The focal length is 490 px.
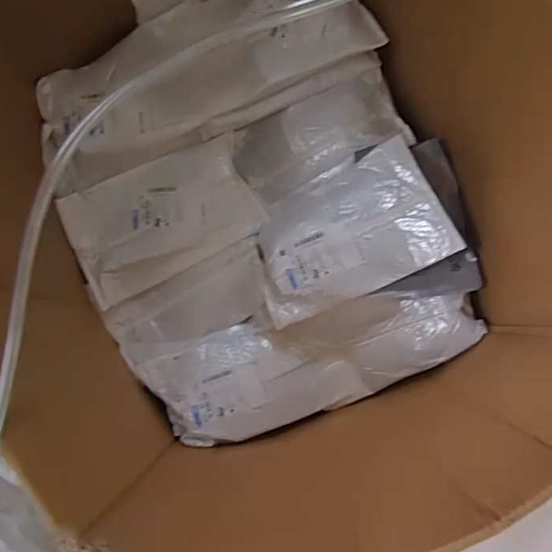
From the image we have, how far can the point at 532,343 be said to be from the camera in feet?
1.991

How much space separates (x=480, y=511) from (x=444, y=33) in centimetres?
62.7

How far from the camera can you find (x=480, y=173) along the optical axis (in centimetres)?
80.6

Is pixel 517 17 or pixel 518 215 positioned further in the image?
pixel 518 215

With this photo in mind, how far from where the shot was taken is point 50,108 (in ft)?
2.565

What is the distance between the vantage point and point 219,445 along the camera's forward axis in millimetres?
786

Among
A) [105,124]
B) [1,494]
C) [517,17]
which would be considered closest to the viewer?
[1,494]

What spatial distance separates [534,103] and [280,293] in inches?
19.21

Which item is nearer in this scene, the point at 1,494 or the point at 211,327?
the point at 1,494

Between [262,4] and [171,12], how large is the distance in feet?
0.496

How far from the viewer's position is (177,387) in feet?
2.619

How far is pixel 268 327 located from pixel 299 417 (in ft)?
0.535

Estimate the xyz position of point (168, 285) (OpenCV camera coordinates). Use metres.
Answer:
(-0.187, 0.018, 0.851)

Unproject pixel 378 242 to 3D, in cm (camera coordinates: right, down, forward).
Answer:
(15.8, -5.2, 75.8)

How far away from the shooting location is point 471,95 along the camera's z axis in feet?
2.478

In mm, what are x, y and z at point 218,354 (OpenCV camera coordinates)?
(-97, 131, 821)

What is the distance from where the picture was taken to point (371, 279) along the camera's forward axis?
0.770m

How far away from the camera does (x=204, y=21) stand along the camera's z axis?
2.743ft

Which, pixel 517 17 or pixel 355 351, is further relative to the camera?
pixel 355 351

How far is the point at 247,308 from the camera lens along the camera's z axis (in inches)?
33.22

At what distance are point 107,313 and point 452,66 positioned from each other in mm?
678

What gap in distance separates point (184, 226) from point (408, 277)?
14.84 inches

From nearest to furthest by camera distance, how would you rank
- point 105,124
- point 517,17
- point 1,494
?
1. point 1,494
2. point 517,17
3. point 105,124
